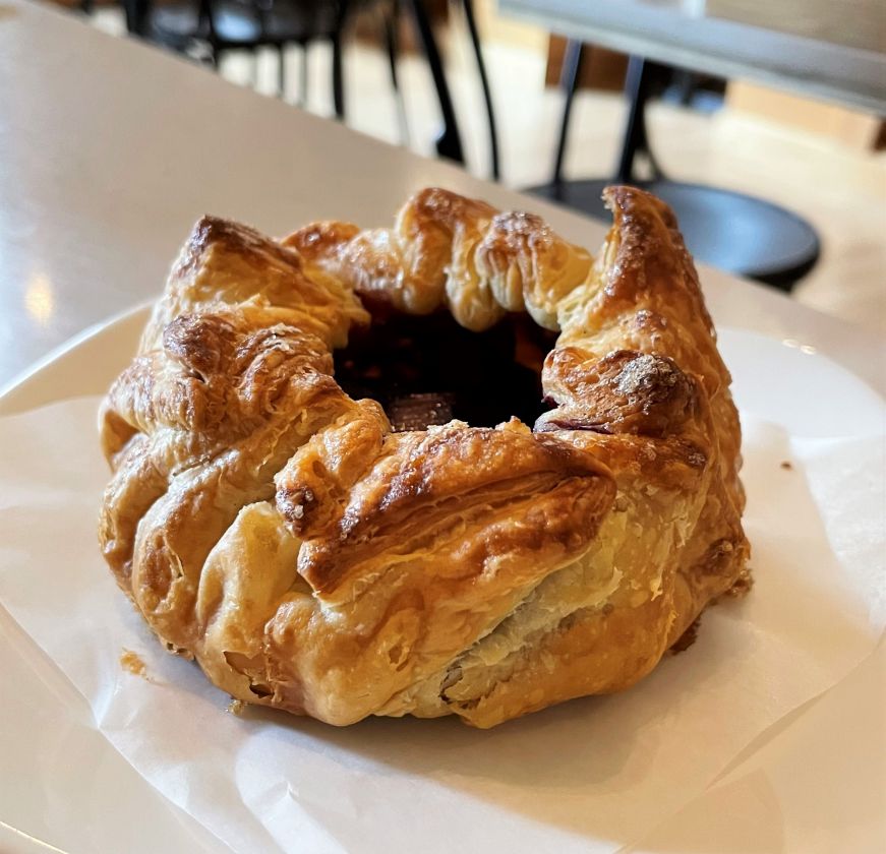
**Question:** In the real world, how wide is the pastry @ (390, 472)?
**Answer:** It's about 4.3 in across.

